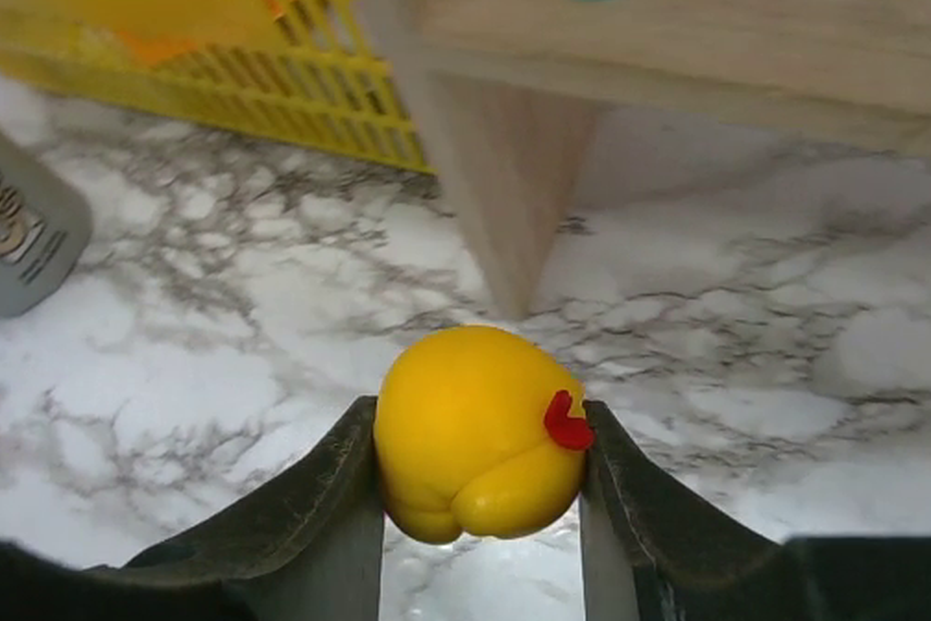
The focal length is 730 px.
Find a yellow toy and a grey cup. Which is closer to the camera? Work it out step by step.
Yellow toy: pixel (484, 435), depth ≈ 11.7 cm
Grey cup: pixel (4, 226), depth ≈ 41.6 cm
Depths: 11.7 < 41.6
Closer to the camera: yellow toy
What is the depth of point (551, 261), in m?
0.414
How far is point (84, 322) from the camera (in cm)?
45.1
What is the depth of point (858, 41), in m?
0.181
